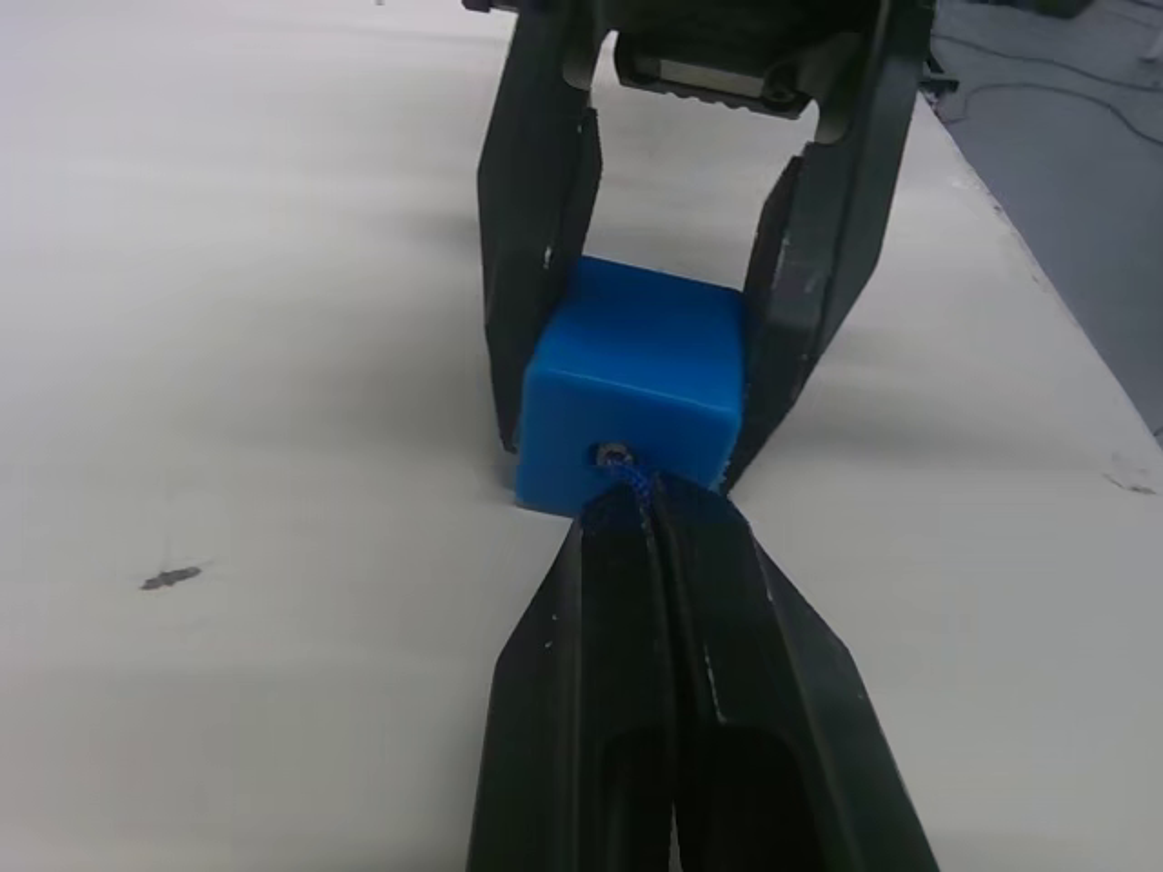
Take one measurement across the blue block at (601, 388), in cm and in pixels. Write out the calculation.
Real span ≈ 2.9 cm
Edge pixels: (524, 381), (743, 402)
Span in pixels = √((743 − 524)² + (402 − 381)²) = 220 px
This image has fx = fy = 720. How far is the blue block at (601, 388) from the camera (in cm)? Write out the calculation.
Distance = focal length × real span ÷ span in pixels = 720 × 2.9 ÷ 220 = 9.5 cm
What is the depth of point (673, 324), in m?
0.106
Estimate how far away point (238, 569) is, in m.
0.101
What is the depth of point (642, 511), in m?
0.084
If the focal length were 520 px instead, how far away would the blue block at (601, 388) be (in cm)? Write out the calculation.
Distance = focal length × real span ÷ span in pixels = 520 × 2.9 ÷ 220 = 6.9 cm
